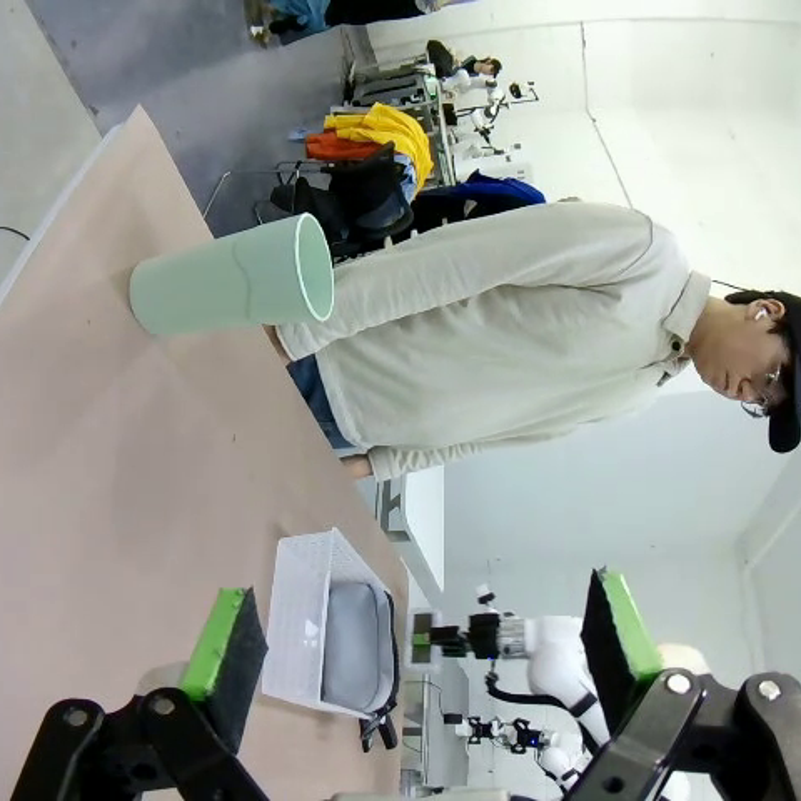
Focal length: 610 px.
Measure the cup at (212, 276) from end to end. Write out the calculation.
Real size ≈ 17.0 cm
Endpoints: (131, 283), (331, 266)
Size in pixels = sqrt((331 - 131)^2 + (283 - 266)^2) = 201 px
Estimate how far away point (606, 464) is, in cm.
302.5
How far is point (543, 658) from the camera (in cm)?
106.4
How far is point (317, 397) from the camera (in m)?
0.992
